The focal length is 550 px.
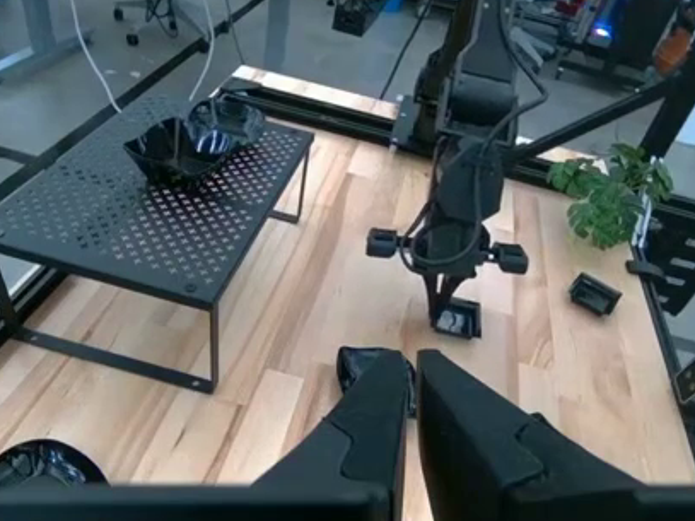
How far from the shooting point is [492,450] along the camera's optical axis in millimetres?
65

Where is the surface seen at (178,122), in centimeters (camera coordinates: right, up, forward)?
(-17.7, 14.4, 58.9)

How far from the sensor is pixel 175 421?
0.510 meters

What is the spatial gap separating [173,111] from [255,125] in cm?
10.9

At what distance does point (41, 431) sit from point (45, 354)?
0.290 feet

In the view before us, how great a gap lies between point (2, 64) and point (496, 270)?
108.11 inches

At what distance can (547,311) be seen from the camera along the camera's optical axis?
718 mm

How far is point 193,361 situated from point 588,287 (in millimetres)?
524

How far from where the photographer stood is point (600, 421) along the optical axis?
59.5cm

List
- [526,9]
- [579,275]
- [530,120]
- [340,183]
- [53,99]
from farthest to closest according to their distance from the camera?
[526,9] > [530,120] > [53,99] > [340,183] > [579,275]

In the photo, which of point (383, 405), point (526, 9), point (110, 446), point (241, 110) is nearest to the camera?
point (383, 405)

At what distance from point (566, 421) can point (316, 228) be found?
400 mm

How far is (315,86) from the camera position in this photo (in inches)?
43.37

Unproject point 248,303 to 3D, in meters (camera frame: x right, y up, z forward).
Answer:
(-0.114, -0.050, 0.642)

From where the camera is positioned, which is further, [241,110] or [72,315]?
[241,110]

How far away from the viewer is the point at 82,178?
54.3 cm

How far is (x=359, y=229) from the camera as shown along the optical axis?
0.783 metres

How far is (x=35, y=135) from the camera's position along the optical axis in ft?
7.652

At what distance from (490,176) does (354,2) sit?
1.901 meters

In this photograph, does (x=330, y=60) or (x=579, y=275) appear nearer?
(x=579, y=275)

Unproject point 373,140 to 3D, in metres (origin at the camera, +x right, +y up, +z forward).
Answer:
(0.046, 0.210, 0.985)

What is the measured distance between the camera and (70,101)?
8.466 ft

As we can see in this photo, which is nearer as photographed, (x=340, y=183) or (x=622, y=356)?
(x=622, y=356)
